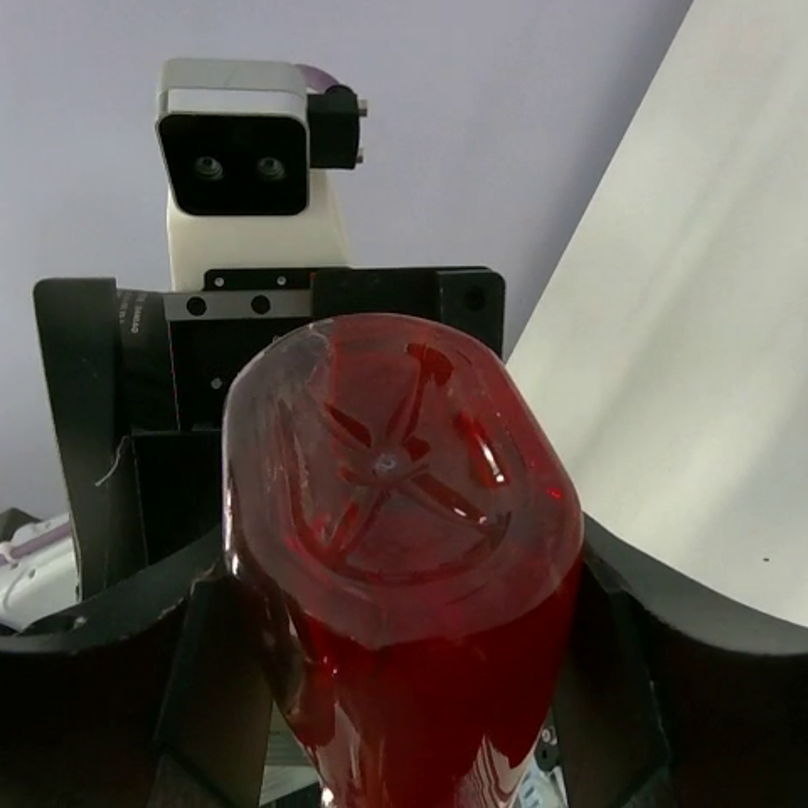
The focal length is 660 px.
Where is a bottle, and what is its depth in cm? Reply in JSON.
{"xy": [404, 558], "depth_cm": 9.8}
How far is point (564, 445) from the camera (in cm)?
60.9
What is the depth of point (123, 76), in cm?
54.5
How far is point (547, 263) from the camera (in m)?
0.73
